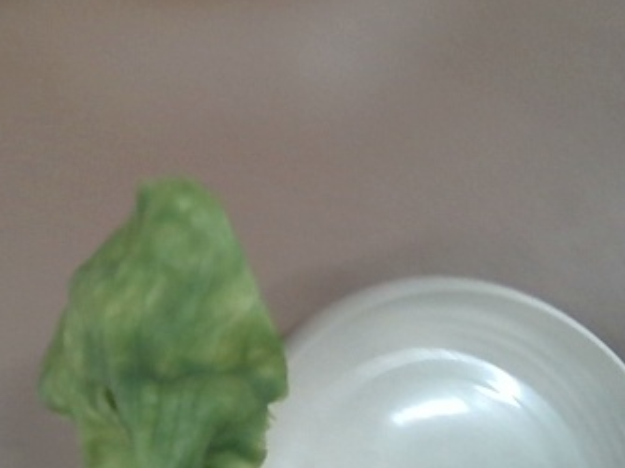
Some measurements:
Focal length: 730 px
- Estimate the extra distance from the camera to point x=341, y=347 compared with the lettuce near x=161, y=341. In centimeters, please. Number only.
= 18.3
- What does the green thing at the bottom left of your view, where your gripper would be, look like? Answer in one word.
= Lettuce
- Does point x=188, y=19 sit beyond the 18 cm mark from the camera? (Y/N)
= Y
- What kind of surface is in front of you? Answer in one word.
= Tabletop
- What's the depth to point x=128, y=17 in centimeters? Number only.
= 37.2
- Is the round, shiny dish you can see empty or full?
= The part of the dish that I can see is empty.
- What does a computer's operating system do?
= It manages the computer's hardware and lets other programs run on it.
